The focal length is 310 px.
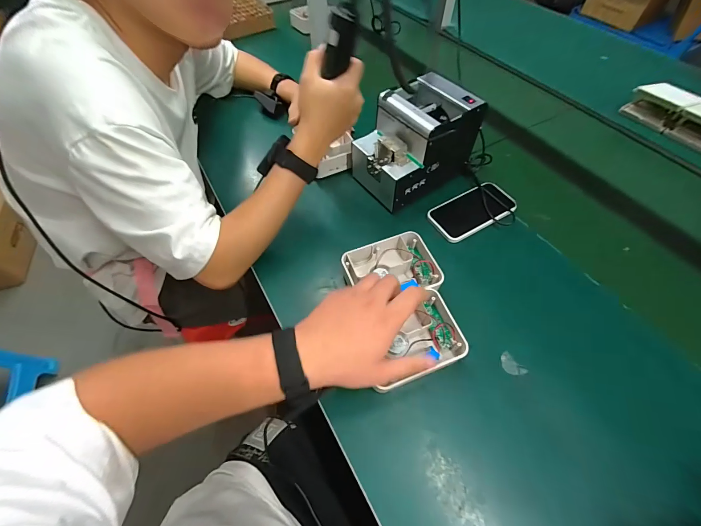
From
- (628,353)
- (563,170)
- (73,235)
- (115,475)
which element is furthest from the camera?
(563,170)

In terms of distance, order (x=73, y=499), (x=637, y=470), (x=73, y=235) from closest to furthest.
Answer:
(x=73, y=499) → (x=637, y=470) → (x=73, y=235)

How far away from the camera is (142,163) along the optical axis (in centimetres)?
37.0

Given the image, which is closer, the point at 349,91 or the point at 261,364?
the point at 261,364

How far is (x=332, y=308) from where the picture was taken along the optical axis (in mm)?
333

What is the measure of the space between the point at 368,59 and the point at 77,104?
2.832ft

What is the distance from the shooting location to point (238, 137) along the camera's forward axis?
0.728 m

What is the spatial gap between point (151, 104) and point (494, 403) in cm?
63.9

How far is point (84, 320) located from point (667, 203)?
195.2cm

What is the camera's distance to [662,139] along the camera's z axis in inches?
26.61

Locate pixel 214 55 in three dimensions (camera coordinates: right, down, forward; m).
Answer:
(-0.298, -0.456, 0.679)

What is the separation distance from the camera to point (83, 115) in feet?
1.103

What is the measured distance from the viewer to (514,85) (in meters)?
1.102

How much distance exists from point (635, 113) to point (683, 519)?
0.770 m

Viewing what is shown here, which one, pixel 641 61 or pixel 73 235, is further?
pixel 641 61

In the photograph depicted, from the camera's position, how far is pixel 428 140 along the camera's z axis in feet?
1.523

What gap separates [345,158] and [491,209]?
0.287 m

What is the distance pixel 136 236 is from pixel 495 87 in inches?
49.34

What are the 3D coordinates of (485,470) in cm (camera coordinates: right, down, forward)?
(18.0, 27.6, 41.2)

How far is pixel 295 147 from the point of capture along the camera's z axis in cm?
44.1

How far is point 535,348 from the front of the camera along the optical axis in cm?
45.2

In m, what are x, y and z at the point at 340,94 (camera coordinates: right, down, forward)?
(-0.013, -0.226, 0.414)

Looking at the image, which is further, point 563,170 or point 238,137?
point 238,137
